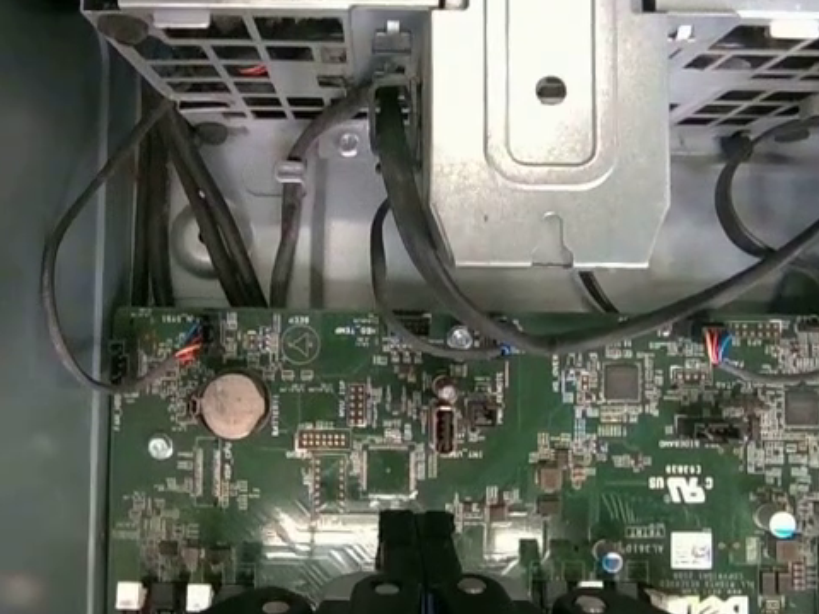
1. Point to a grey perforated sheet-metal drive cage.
column 548, row 81
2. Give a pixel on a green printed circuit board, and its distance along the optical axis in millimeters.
column 548, row 439, 214 millimetres
